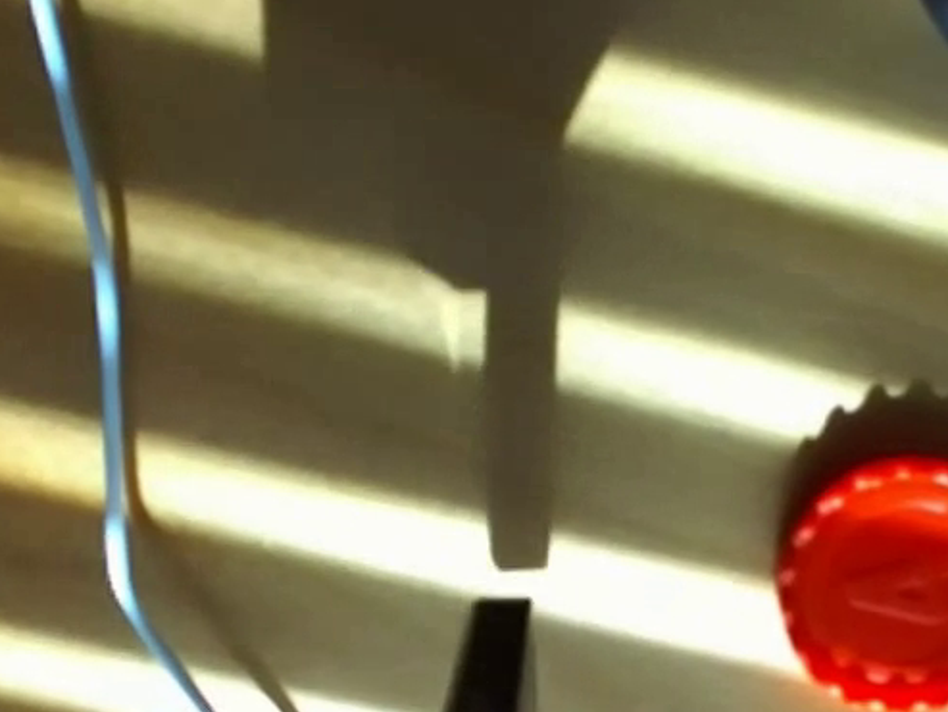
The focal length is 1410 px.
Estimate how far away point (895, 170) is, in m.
0.158
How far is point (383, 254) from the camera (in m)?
0.159
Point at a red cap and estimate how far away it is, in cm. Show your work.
Pixel: (912, 576)
Endpoints: (909, 458), (909, 711)
Size in pixels = 711 - 458 = 253 px
Physical size: about 3.1 cm
Depth = focal length * physical size / size in pixels = 1410 * 3.1 / 253 = 17.3 cm
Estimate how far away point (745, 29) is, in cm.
15.3
